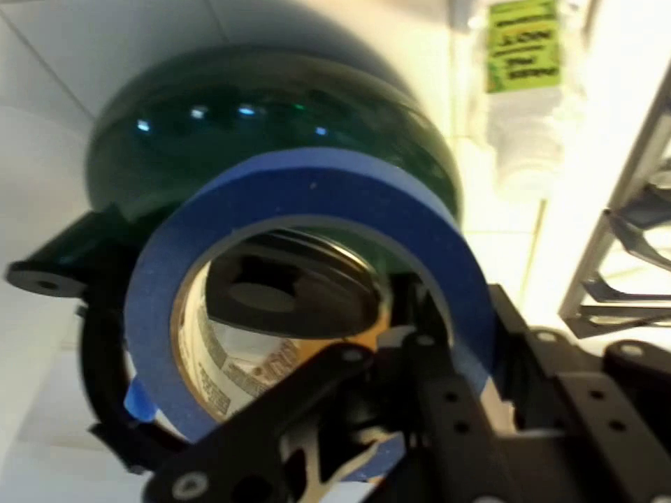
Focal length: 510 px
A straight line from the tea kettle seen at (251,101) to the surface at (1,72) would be 18.1 cm long.
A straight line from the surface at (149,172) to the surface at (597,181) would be 28.6 cm long.
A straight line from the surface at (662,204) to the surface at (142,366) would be 36.6 cm long.
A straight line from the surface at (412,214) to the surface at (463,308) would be 3.2 cm long.
